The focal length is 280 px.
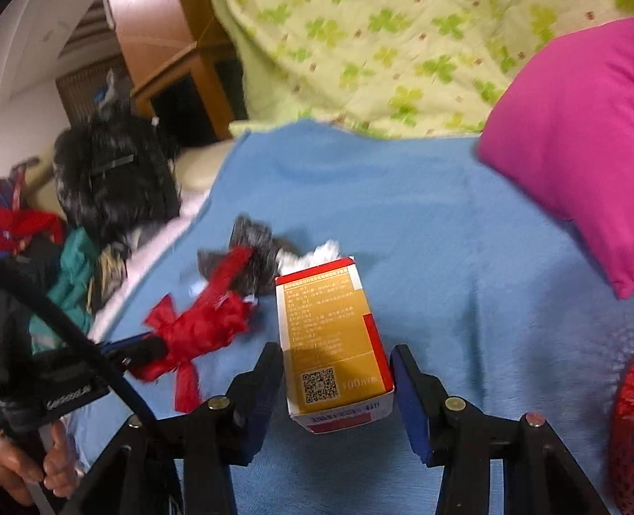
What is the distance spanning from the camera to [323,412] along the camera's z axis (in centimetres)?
9.8

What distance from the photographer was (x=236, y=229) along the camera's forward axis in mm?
351

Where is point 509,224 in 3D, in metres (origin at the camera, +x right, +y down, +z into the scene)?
(0.222, -0.042, 0.270)

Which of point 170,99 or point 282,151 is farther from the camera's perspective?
point 170,99

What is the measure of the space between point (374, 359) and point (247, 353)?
0.601 ft

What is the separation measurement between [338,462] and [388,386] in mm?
110

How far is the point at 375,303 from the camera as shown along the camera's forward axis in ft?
0.846

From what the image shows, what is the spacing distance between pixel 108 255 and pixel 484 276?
0.692m

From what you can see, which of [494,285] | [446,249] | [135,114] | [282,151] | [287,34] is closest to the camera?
[494,285]

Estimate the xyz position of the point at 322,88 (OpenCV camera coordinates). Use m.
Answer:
(0.010, -0.492, 0.716)

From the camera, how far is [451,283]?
0.241m

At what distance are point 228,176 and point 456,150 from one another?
0.493m

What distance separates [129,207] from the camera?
56.6cm

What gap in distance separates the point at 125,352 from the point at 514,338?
29.9cm

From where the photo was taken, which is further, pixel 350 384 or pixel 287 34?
pixel 287 34

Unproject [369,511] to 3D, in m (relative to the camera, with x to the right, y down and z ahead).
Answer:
(0.031, 0.162, 0.123)

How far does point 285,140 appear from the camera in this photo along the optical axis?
589 mm

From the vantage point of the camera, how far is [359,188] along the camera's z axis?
0.443m

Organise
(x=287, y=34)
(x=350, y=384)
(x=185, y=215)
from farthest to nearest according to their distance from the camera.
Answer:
(x=287, y=34), (x=185, y=215), (x=350, y=384)

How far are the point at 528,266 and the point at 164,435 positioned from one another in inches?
11.86

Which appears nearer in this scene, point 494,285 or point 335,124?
point 494,285

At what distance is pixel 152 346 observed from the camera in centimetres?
18.4

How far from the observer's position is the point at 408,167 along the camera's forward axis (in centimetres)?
45.0
